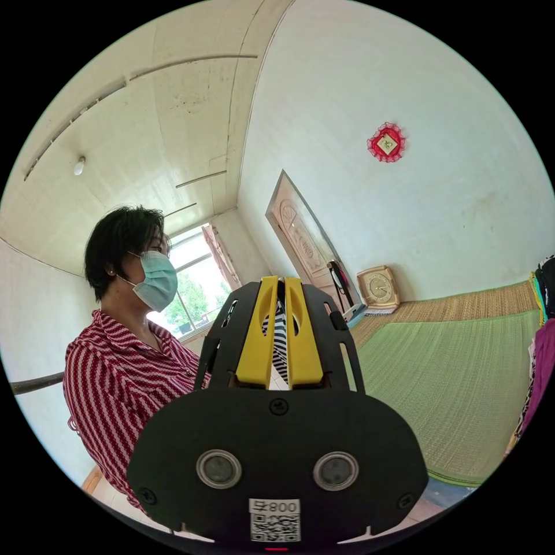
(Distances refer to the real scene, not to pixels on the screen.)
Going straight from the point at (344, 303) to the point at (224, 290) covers 9 feet.
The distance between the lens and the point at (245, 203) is 11 feet.
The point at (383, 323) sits 4 feet from the camera.
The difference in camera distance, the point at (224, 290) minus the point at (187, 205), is 3 feet.
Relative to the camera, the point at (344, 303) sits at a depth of 6 feet.
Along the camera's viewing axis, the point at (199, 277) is 12 feet out.
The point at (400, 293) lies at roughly 4 feet from the camera.
